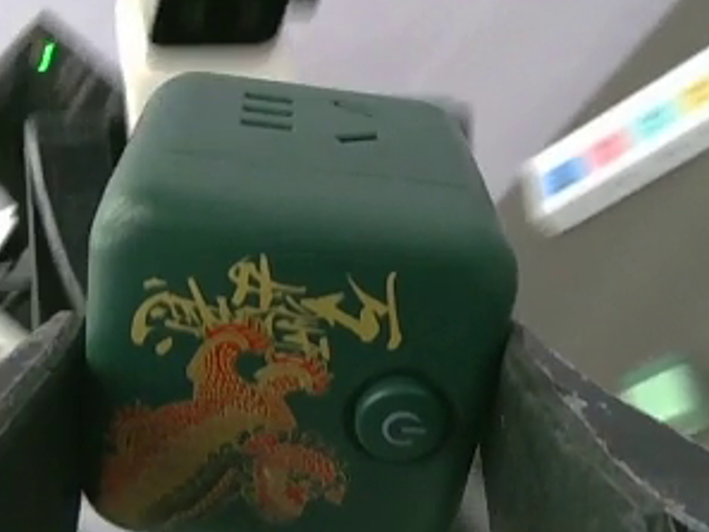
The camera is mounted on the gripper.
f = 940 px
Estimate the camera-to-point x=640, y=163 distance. 72.6 cm
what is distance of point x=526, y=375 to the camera 11.7 cm
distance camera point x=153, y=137 13.0 cm
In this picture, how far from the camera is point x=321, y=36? 84.4 cm
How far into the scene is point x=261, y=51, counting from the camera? 29.2 cm
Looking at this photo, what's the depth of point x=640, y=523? 7.7 cm
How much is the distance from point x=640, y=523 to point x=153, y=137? 8.4 cm
